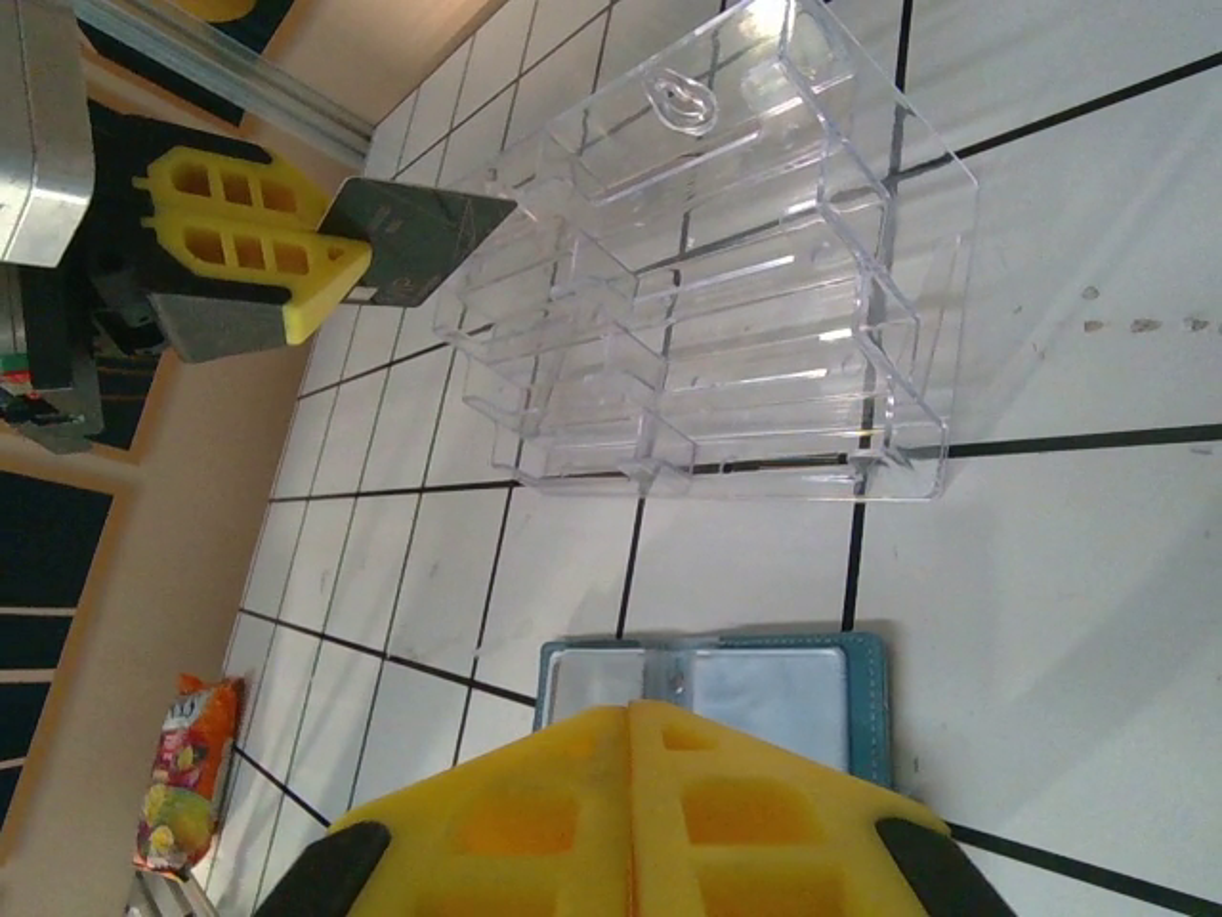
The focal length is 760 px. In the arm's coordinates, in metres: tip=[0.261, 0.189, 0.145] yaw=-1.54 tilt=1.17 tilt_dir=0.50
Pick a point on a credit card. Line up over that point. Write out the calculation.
Credit card: pixel (417, 245)
Where the gripper would land: (1053, 798)
Offset right in the image ≈ -0.106 m
Offset up in the image ≈ 0.169 m
Image right, in the arm's axes = (cos(yaw), sin(yaw)) = (cos(-1.54), sin(-1.54)) = (0.031, -1.000)
Image up, in the arm's axes = (-sin(yaw), cos(yaw)) = (1.000, 0.031)
Move = offset right × image right + offset up × image up = -0.106 × (0.031, -1.000) + 0.169 × (1.000, 0.031) = (0.166, 0.111) m
New position = tip + move = (0.261, 0.189) + (0.166, 0.111) = (0.427, 0.300) m
Length of the move = √(0.166² + 0.111²) = 0.200 m
Already lined up (within 0.02 m)? 0.200 ≥ 0.02, so no
